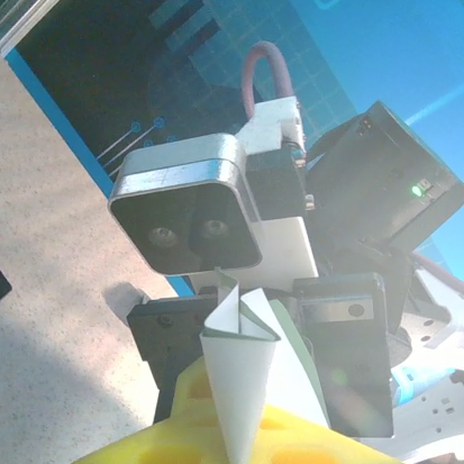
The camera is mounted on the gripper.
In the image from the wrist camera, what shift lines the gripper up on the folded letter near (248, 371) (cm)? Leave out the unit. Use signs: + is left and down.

(-0.2, -2.9)

